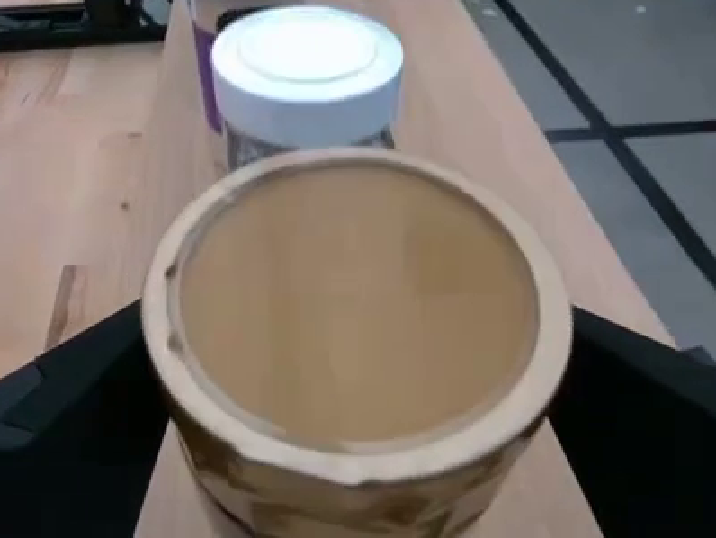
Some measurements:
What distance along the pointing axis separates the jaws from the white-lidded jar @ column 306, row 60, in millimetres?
40mm.
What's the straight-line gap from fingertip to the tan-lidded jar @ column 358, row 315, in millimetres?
17mm.
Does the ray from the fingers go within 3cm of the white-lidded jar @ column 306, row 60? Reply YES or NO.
NO.
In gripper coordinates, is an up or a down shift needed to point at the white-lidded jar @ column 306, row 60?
Up.
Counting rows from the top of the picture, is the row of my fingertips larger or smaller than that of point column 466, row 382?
Smaller.
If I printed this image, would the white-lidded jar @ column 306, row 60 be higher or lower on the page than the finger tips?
Higher.
